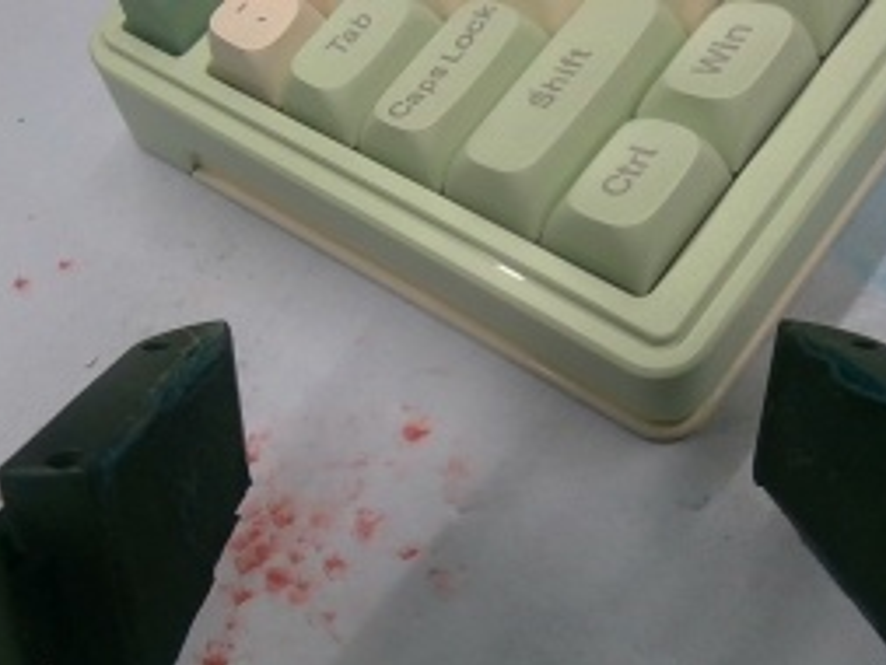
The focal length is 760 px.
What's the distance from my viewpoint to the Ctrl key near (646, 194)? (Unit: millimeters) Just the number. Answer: 101
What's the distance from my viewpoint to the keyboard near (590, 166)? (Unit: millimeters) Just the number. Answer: 106
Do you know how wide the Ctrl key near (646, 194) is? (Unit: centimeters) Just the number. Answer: 2.2
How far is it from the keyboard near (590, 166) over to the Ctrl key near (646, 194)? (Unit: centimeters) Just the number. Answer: 1.0
